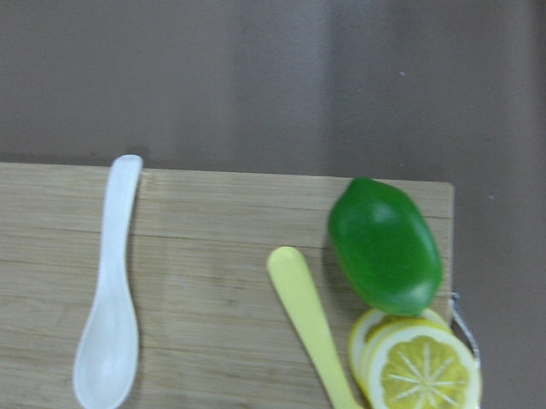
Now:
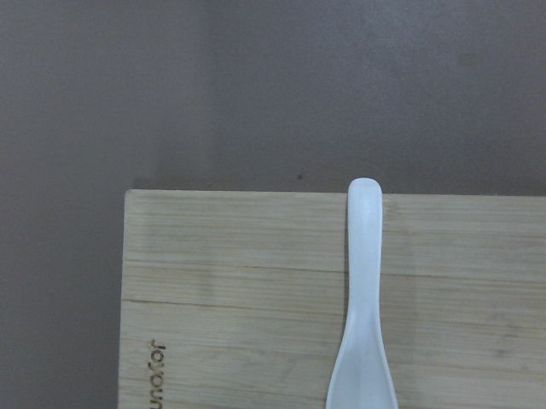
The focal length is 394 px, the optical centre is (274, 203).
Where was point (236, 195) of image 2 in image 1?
[28, 167]
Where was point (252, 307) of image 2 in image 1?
[36, 262]
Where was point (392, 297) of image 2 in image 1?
[148, 255]
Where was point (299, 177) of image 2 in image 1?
[93, 154]
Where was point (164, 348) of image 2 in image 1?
out of view
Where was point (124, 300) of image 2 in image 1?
out of view
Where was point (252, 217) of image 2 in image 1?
[40, 186]
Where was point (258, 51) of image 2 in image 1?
[65, 44]
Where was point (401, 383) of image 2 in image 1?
[152, 327]
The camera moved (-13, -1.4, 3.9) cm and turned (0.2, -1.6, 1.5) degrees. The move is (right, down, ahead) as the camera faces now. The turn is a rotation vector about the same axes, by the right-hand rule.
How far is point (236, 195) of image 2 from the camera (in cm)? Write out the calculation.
Same point in image 1: (28, 167)
Lens distortion: small
Corrected for the turn = (28, 167) rotated by (-0.2, 1.6, -1.5) degrees = (42, 175)
Parallax in x = 42 - 236 = -194 px
Pixels from centre = 42 - 274 = -232 px
Depth = (focal length * move right - pixels from centre * move ahead) / parallax = (394 * (-13) - (-232) * 3.9) / (-194) = (-5122 - (-904.8)) / (-194) = -4217.2 / (-194) = 21.7 cm
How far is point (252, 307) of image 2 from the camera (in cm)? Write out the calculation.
Same point in image 1: (36, 262)
Lens distortion: small
Corrected for the turn = (36, 262) rotated by (-0.2, 1.6, -1.5) degrees = (52, 268)
Parallax in x = 52 - 252 = -200 px
Pixels from centre = 52 - 274 = -222 px
Depth = (focal length * move right - pixels from centre * move ahead) / parallax = (394 * (-13) - (-222) * 3.9) / (-200) = (-5122 - (-865.8)) / (-200) = -4256.2 / (-200) = 21.3 cm
